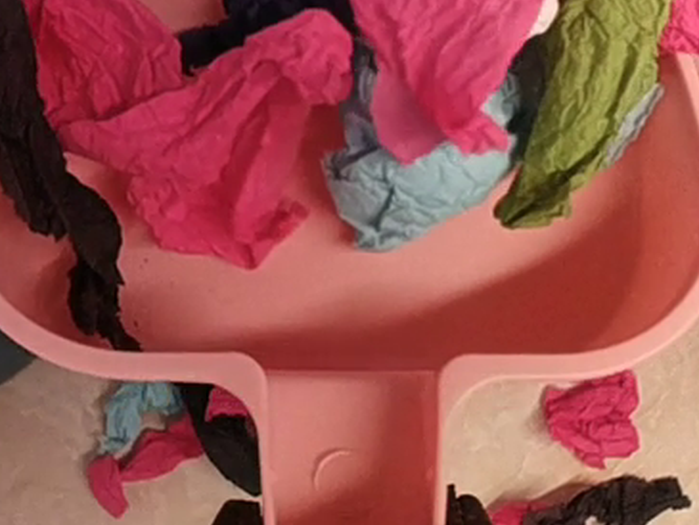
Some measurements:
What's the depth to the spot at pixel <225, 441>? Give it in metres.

0.333 metres

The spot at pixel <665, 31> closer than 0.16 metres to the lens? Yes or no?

yes

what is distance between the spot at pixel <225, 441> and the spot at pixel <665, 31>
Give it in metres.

0.283 metres

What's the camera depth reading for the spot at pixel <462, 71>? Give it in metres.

0.089 metres

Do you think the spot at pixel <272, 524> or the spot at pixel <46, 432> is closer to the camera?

the spot at pixel <272, 524>

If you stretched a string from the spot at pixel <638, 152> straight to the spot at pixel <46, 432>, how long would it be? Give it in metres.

0.349 metres

